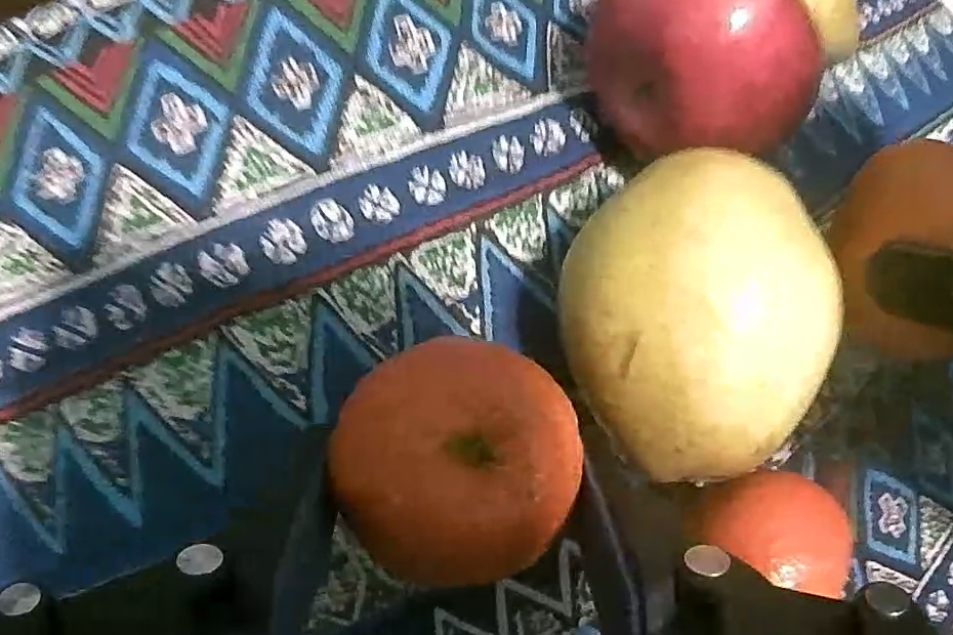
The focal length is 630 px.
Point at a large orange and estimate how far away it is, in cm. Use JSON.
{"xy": [455, 454], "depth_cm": 9.1}
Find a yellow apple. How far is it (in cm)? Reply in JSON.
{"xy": [700, 287], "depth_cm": 11.3}
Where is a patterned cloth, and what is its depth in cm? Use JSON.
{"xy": [23, 314], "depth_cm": 13.1}
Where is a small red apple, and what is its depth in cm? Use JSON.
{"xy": [706, 51], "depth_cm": 13.7}
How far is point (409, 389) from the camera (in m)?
0.097
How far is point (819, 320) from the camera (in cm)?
11.6
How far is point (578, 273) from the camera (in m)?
0.132
